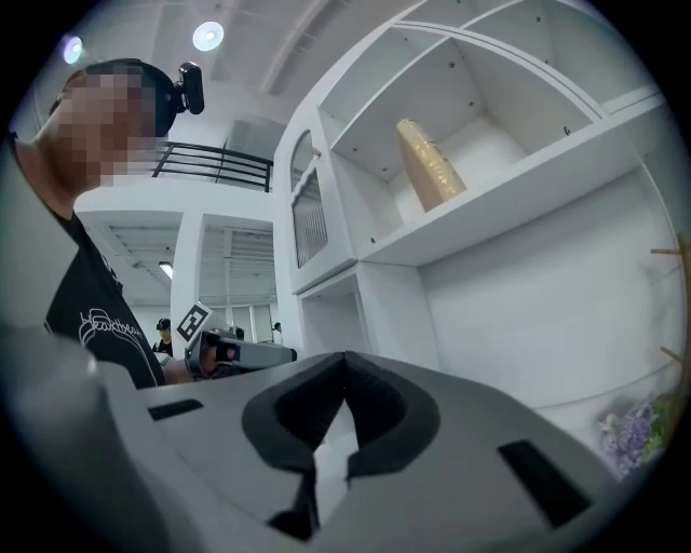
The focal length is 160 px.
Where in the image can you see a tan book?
(430,164)

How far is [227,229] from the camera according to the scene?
1.712 metres

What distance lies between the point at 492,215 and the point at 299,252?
1.505ft

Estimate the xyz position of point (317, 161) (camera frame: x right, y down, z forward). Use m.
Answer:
(-0.074, -0.306, 0.387)

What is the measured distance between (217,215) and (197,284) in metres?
0.784

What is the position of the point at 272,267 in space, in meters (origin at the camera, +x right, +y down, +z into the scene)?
(-1.588, -0.152, 3.377)

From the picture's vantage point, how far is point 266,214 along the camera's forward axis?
1775mm

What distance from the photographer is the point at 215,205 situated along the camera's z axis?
141.8 cm

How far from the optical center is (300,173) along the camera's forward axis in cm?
50.4

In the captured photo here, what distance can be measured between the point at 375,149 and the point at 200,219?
1.810 m

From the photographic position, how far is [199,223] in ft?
4.163

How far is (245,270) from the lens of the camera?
10.521 ft

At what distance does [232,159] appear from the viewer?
6.373ft

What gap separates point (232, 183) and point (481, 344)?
113.98 inches

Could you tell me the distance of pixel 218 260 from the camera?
95.75 inches

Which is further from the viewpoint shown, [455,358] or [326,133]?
[326,133]

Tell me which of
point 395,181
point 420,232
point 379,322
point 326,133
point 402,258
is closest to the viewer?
point 420,232

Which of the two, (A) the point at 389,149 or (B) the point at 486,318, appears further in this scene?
(A) the point at 389,149
